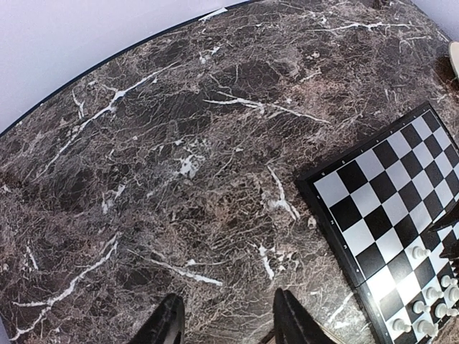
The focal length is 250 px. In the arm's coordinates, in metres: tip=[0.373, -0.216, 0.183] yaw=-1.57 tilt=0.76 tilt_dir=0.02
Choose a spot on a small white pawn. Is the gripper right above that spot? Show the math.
Small white pawn: at (418, 306)
Going straight down, the gripper lands at: (232, 275)
Offset right in the picture ≈ 0.224 m
Offset up in the picture ≈ -0.067 m
Picture right, in the arm's axes = (cos(yaw), sin(yaw)) = (cos(-1.57), sin(-1.57)) = (0.001, -1.000)
Picture up, in the arm's axes = (-sin(yaw), cos(yaw)) = (1.000, 0.001)
Move = offset right × picture right + offset up × picture up = 0.224 × (0.001, -1.000) + (-0.067) × (1.000, 0.001) = (-0.067, -0.224) m
Goal = tip + move = (0.373, -0.216) + (-0.067, -0.224) = (0.306, -0.440) m
Distance to move = √((-0.067)² + (-0.224)²) = 0.234 m
Lined up (within 0.02 m)? 0.234 ≥ 0.02, so no
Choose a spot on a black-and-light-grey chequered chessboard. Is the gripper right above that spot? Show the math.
Black-and-light-grey chequered chessboard: at (375, 198)
Going straight down, the gripper lands at: (232, 275)
Offset right in the picture ≈ 0.171 m
Offset up in the picture ≈ 0.073 m
Picture right, in the arm's axes = (cos(yaw), sin(yaw)) = (cos(-1.57), sin(-1.57)) = (0.001, -1.000)
Picture up, in the arm's axes = (-sin(yaw), cos(yaw)) = (1.000, 0.001)
Move = offset right × picture right + offset up × picture up = 0.171 × (0.001, -1.000) + 0.073 × (1.000, 0.001) = (0.073, -0.171) m
Goal = tip + move = (0.373, -0.216) + (0.073, -0.171) = (0.446, -0.387) m
Distance to move = √(0.073² + (-0.171)²) = 0.186 m
Lined up (within 0.02 m)? 0.186 ≥ 0.02, so no
